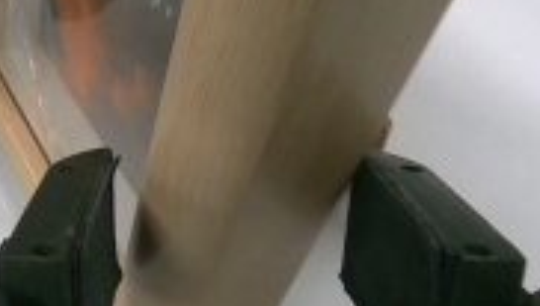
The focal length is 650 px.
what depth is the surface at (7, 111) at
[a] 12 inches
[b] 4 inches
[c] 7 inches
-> [c] 7 inches
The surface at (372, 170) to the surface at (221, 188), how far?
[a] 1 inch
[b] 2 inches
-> [a] 1 inch
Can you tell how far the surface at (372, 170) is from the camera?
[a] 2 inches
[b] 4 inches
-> [b] 4 inches
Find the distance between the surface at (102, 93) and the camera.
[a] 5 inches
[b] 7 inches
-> [a] 5 inches
